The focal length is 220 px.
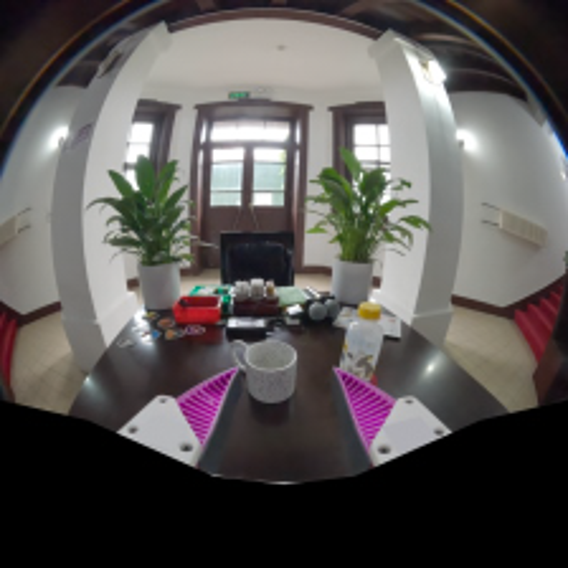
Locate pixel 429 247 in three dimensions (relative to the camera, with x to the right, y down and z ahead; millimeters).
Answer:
(882, -219, 1128)

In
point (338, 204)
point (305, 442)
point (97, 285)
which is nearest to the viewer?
point (305, 442)

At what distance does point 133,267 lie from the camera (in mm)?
2915

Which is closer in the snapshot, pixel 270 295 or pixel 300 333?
pixel 300 333

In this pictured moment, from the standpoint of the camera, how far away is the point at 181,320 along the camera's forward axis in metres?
0.59

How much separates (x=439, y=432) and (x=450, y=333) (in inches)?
95.50

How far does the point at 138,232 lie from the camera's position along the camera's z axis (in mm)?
563

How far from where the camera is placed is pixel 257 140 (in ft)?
10.73

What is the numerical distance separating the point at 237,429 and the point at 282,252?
962 mm

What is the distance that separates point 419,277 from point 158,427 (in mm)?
1445

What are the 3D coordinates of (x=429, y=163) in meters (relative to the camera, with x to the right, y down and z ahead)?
(0.869, -0.717, 0.962)

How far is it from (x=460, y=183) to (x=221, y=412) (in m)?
1.73

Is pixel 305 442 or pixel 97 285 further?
pixel 97 285

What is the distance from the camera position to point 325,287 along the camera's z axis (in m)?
3.06

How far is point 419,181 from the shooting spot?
107.7 cm

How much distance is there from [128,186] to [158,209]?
155 mm

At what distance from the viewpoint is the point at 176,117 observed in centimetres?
258.5

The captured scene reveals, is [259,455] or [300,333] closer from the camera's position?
[259,455]

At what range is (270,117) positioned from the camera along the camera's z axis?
314.4 cm

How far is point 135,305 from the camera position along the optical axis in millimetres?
1468

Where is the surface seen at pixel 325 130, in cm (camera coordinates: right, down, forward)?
(67.9, -252.6, 299.0)

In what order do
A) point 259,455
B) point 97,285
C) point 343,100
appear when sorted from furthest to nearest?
point 343,100
point 97,285
point 259,455

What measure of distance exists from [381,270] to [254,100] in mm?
3484
